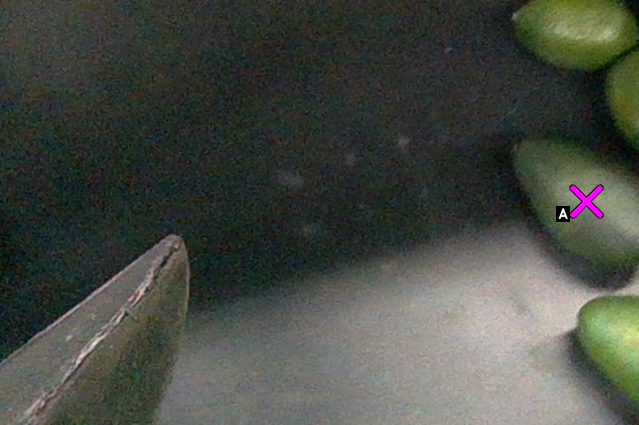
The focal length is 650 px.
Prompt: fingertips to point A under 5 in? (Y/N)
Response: N.

